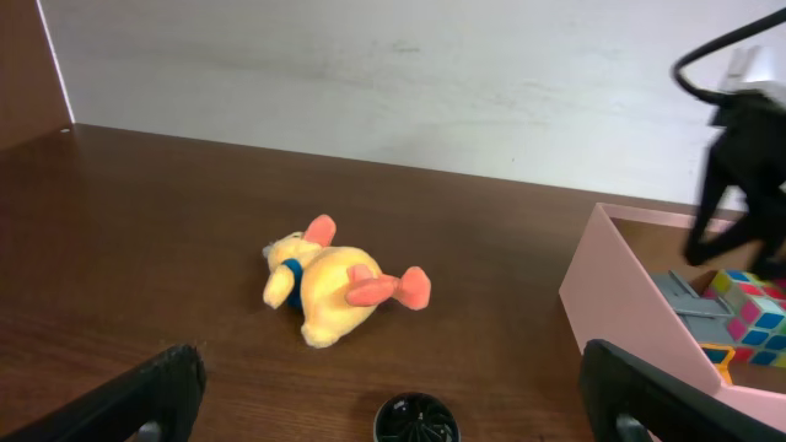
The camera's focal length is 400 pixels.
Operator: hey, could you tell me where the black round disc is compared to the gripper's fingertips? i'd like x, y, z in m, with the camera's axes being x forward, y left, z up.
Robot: 0.148, -0.015, -0.086
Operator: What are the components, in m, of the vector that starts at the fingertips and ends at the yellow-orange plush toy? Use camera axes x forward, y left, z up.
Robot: 0.203, 0.046, -0.010
